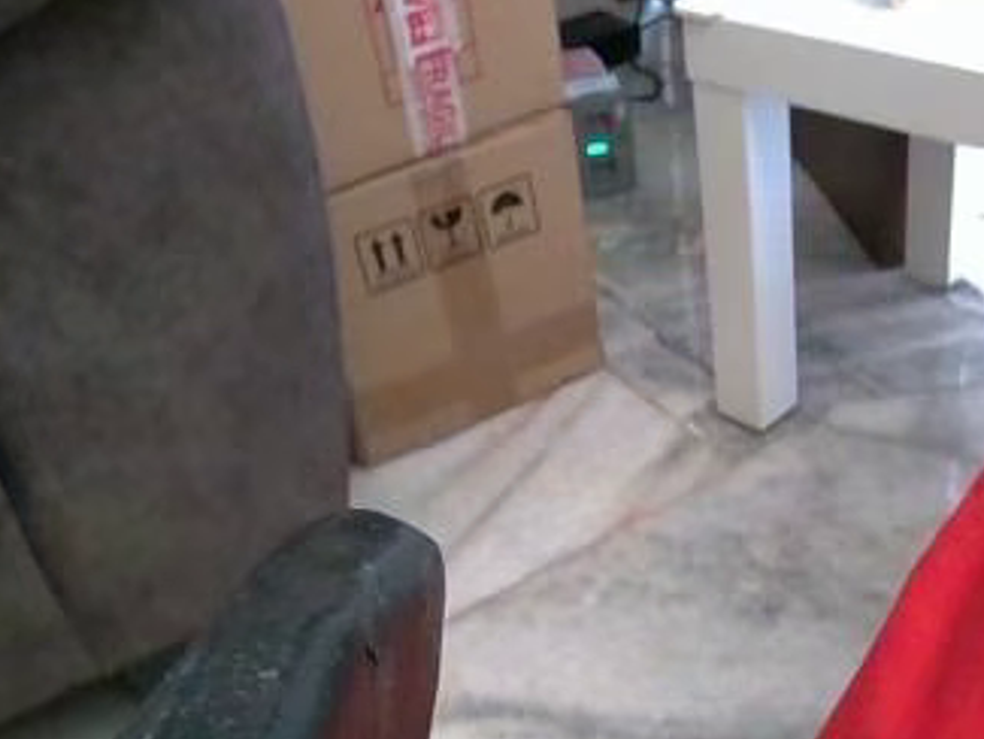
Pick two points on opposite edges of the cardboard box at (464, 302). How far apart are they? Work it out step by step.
Physical span ≈ 21.6 cm
Opposite edges: (442, 155), (482, 416)
Apparent span = √((482 - 442)² + (416 - 155)²) = 264 px
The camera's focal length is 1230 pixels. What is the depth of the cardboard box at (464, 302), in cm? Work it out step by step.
Depth = focal length × physical span / apparent span = 1230 × 21.6 / 264 = 100.6 cm
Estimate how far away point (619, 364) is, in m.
1.067
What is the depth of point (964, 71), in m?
0.690
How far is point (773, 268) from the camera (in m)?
0.897
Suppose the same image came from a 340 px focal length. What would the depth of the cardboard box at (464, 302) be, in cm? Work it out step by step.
Depth = focal length × physical span / apparent span = 340 × 21.6 / 264 = 27.8 cm
